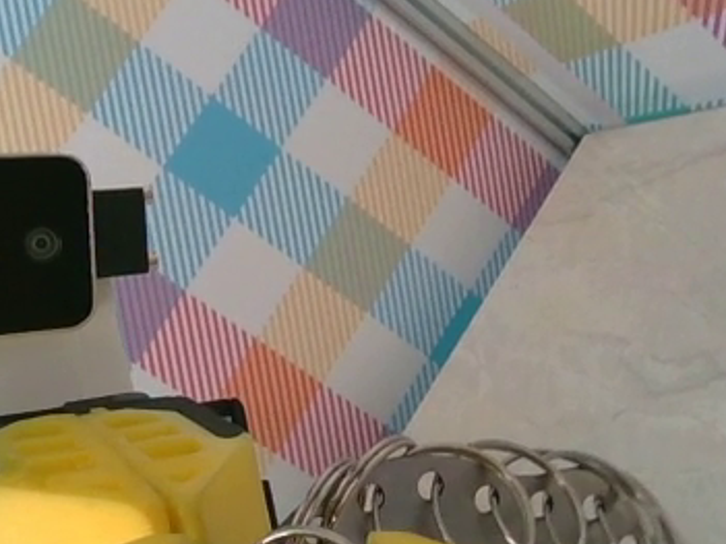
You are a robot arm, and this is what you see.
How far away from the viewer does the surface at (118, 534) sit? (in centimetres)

10.9 centimetres

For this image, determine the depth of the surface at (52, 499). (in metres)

0.113 metres

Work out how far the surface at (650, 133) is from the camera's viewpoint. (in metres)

0.787 metres

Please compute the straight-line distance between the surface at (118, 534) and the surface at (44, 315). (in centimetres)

8.8 centimetres

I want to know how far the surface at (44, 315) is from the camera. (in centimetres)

18.3 centimetres

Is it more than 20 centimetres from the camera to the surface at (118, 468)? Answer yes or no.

No

